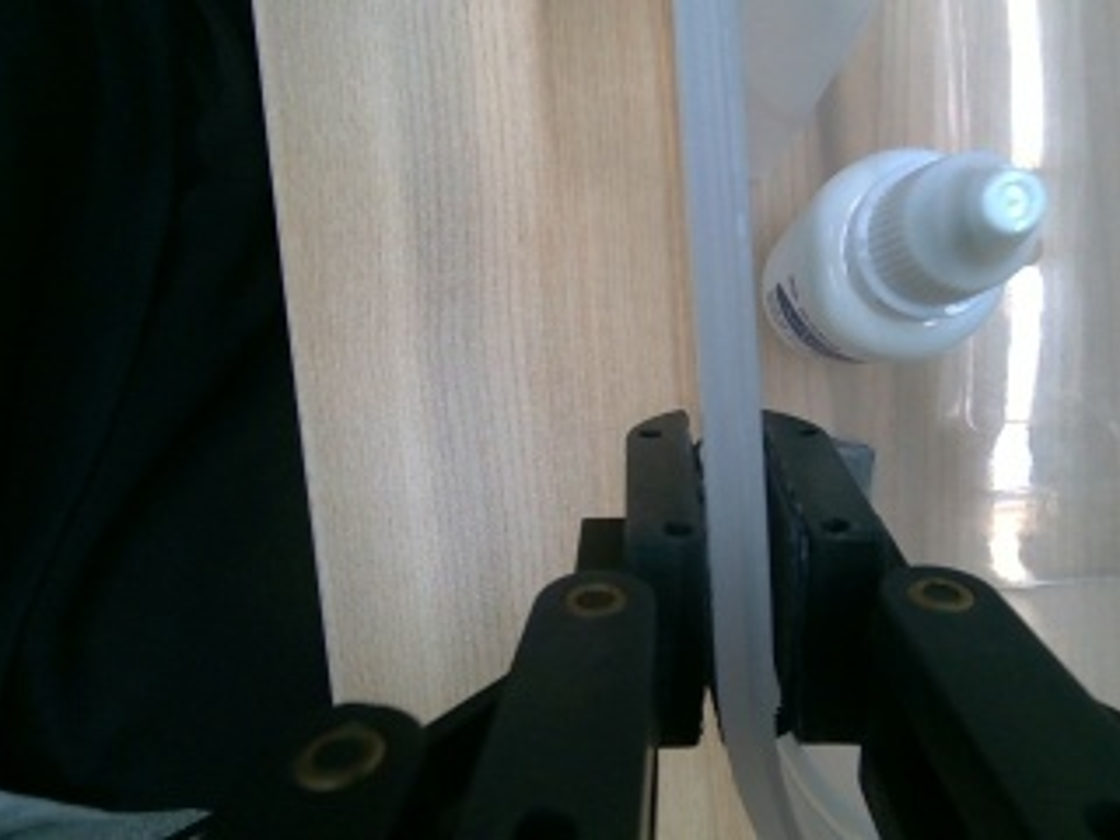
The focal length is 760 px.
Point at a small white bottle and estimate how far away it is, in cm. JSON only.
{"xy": [897, 253], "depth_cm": 9.1}
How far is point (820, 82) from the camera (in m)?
0.157
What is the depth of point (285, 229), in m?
0.160
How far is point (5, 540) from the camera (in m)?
0.197
